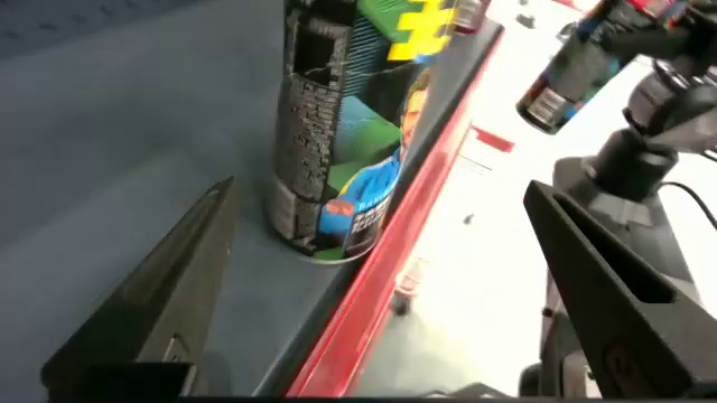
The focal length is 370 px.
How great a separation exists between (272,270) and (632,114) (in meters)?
0.482

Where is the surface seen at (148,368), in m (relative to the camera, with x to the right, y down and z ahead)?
(-0.036, 0.028, 0.064)

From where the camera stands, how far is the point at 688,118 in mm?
391

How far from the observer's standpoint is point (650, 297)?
84 mm

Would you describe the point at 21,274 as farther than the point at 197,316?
Yes

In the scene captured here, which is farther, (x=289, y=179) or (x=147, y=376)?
(x=289, y=179)

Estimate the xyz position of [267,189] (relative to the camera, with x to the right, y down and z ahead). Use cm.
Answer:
(-5.7, -1.3, 23.3)

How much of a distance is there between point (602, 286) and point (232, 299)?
150 mm

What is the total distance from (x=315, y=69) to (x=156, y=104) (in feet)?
0.612

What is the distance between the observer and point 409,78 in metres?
0.147

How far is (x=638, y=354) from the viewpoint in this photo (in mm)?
76

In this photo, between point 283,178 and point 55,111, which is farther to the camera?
point 55,111

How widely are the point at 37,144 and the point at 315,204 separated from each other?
183 mm

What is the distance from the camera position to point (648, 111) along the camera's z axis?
0.414 meters

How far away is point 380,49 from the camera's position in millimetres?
133

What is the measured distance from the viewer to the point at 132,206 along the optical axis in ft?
0.668

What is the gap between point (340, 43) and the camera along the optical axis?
0.131m

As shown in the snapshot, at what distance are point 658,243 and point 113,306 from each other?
0.544 metres

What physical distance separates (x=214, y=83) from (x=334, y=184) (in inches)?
7.68

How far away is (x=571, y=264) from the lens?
10.0 centimetres

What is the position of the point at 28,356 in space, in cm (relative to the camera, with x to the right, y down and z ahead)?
(-13.0, 5.8, 14.6)

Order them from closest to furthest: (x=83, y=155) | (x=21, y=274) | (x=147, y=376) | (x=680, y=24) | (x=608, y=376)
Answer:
(x=147, y=376) < (x=608, y=376) < (x=21, y=274) < (x=83, y=155) < (x=680, y=24)

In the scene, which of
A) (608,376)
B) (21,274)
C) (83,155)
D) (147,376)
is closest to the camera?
(147,376)
